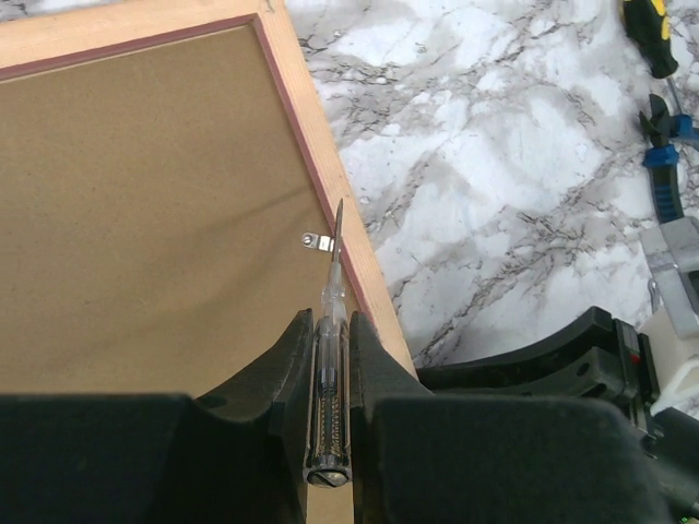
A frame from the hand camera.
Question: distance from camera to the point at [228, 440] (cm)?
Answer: 4.6 centimetres.

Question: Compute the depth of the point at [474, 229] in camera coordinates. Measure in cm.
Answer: The depth is 29.7 centimetres.

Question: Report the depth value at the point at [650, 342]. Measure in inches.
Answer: Around 8.0 inches.

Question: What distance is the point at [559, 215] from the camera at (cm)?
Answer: 33.6 centimetres from the camera.

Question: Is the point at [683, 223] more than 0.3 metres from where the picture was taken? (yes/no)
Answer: no

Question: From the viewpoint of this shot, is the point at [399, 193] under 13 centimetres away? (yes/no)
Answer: no

